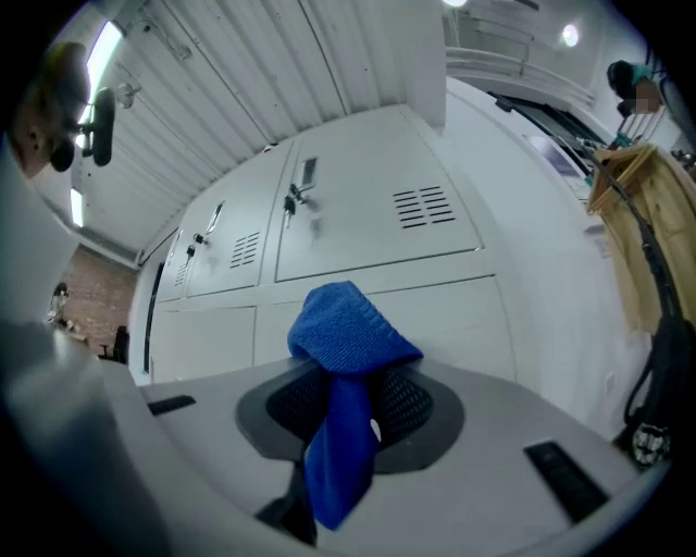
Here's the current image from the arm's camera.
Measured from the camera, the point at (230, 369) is 18.9 cm away.
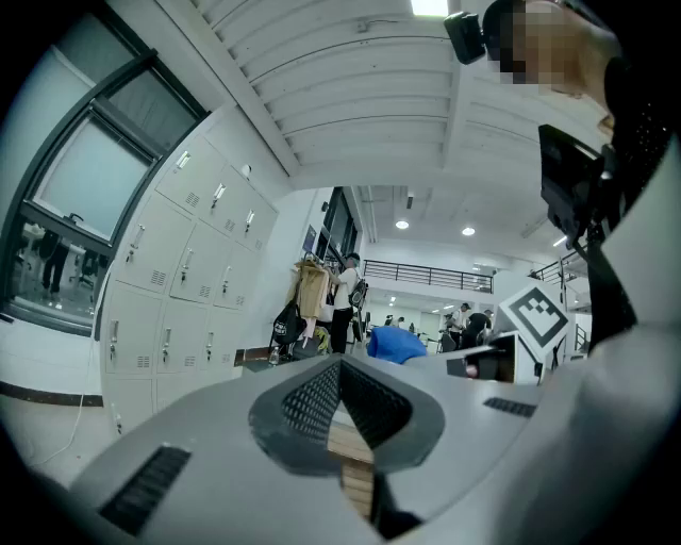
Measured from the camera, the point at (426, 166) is 147.1 cm away.
